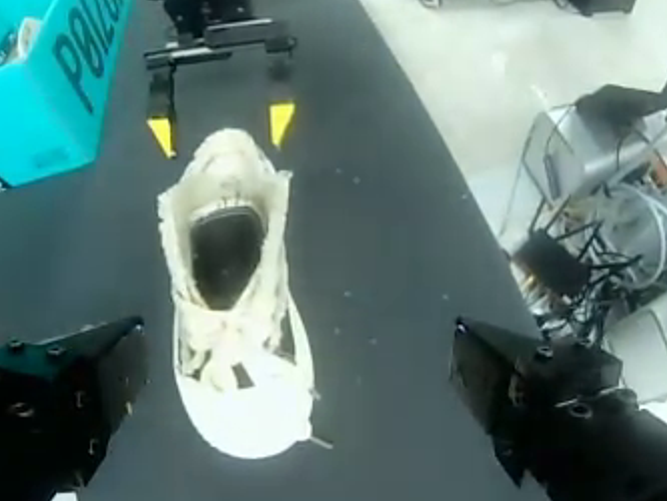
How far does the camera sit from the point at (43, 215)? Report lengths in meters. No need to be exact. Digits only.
0.38
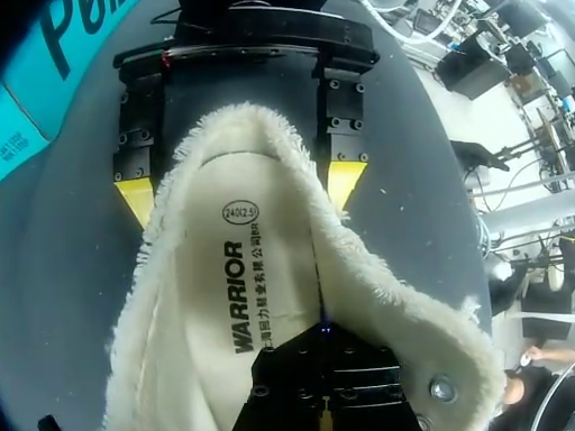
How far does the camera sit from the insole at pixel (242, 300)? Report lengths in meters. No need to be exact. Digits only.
0.10
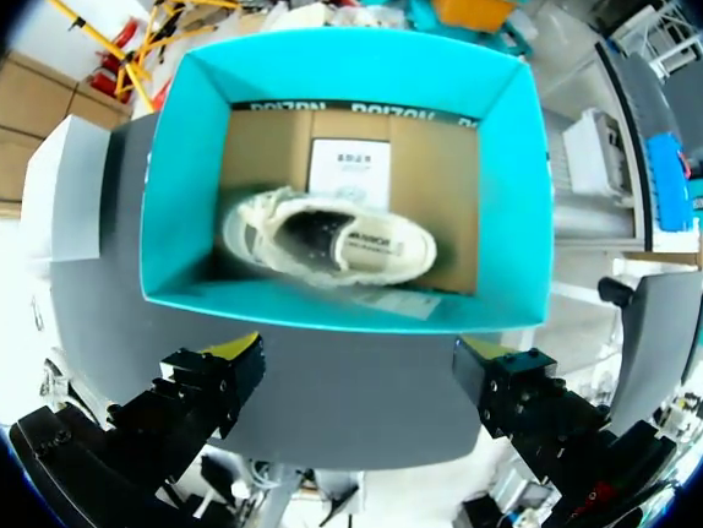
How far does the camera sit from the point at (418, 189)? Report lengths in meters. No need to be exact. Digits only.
0.34
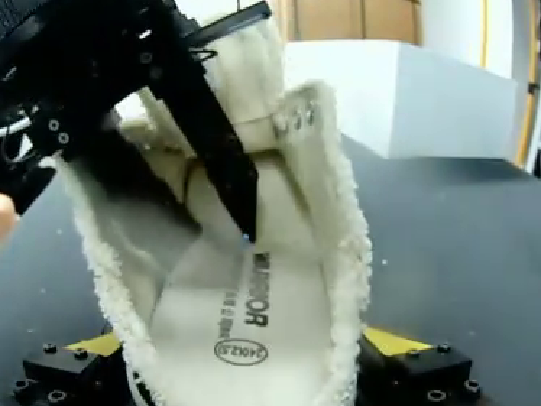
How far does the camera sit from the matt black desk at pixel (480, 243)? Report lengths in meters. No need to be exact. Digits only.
0.19
